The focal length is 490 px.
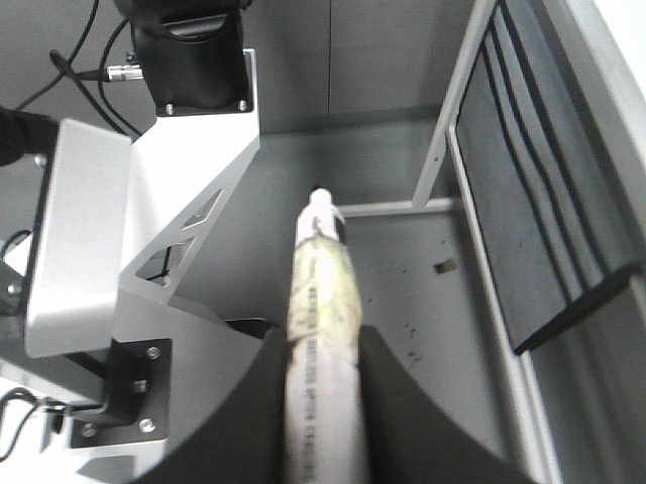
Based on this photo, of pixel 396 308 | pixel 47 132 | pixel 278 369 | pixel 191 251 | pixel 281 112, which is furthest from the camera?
pixel 281 112

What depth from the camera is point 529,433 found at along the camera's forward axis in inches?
24.99

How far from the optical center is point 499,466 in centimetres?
6.5

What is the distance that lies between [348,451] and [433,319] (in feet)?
3.595

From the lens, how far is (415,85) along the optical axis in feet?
3.872

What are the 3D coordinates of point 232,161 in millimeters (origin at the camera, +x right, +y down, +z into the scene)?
(-92, -68, 483)

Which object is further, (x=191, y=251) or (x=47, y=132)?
(x=191, y=251)

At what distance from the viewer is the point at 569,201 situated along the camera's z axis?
50.6 cm

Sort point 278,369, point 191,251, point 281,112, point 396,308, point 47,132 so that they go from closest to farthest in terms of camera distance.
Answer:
1. point 278,369
2. point 47,132
3. point 191,251
4. point 396,308
5. point 281,112

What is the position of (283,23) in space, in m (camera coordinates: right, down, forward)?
(-0.088, -0.413, 0.987)

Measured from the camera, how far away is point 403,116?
4.240 feet

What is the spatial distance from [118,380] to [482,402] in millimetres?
895

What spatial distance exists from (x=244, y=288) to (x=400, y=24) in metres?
0.682

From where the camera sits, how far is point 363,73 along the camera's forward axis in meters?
1.134

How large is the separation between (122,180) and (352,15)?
3.030 ft

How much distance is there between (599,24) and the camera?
15.89 inches

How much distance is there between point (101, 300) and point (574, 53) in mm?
452

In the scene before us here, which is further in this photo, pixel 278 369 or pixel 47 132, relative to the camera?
pixel 47 132

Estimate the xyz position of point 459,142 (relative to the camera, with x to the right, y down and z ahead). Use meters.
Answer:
(0.223, -0.150, 0.834)

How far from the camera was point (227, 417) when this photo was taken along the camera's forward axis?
0.077m

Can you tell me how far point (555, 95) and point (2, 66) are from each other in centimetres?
106.4

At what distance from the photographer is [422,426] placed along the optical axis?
7.6 cm

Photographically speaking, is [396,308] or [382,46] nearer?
[382,46]
